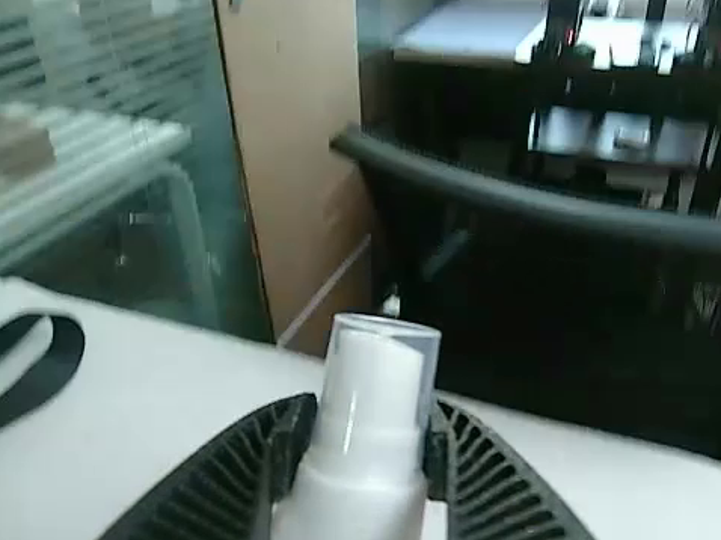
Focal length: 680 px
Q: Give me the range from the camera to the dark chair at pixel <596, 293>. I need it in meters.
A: Around 0.730m
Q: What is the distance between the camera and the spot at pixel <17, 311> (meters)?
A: Around 0.761m
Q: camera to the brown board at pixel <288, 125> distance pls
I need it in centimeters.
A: Around 120.5cm
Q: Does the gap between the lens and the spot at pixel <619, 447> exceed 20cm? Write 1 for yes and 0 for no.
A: 1
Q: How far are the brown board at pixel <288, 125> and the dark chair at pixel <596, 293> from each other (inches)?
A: Around 26.2in
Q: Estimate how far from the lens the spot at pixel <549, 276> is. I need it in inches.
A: Around 29.0in
